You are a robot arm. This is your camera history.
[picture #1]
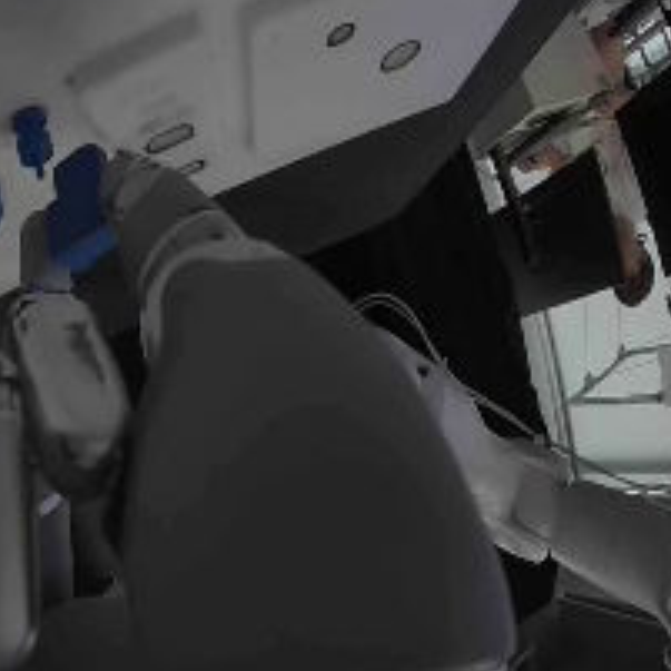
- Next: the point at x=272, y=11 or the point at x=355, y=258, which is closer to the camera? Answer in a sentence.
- Between the point at x=272, y=11 and the point at x=355, y=258, the one closer to the camera is the point at x=272, y=11.
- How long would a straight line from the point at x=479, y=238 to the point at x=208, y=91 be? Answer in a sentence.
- The point at x=479, y=238 and the point at x=208, y=91 sit about 1.60 m from each other.
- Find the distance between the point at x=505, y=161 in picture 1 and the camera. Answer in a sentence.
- Along the camera's viewing axis, the point at x=505, y=161 in picture 1 is 1.66 m out.
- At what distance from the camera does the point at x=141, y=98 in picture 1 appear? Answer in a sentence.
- Along the camera's viewing axis, the point at x=141, y=98 in picture 1 is 0.15 m out.
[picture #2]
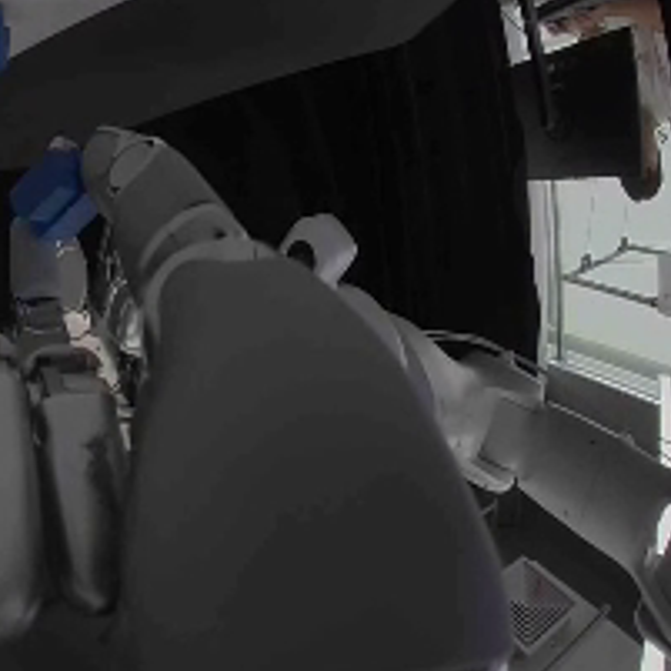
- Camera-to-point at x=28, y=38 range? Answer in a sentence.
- The scene depth at the point at x=28, y=38 is 0.19 m.
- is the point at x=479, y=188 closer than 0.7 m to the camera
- No.
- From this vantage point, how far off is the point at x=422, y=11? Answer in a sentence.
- The point at x=422, y=11 sits 0.46 m from the camera.
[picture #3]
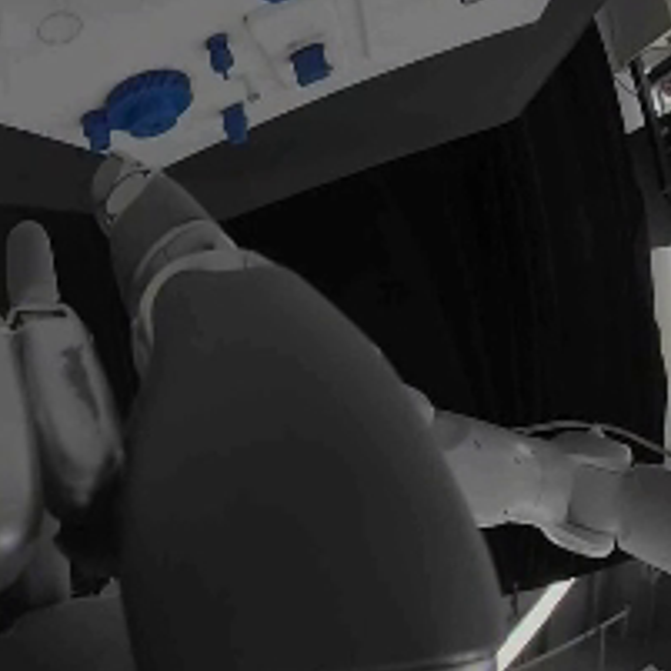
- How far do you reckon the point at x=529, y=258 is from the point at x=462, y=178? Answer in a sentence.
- distance from the point at x=529, y=258 to the point at x=462, y=178 is roughly 0.33 m
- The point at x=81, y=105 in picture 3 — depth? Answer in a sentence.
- The point at x=81, y=105 in picture 3 sits 0.24 m from the camera.
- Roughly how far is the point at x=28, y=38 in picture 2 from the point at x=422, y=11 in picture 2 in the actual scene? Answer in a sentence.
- The 3D distance between the point at x=28, y=38 in picture 2 and the point at x=422, y=11 in picture 2 comes to 0.41 m.
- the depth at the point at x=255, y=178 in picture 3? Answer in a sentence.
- The distance from the camera to the point at x=255, y=178 in picture 3 is 0.61 m.
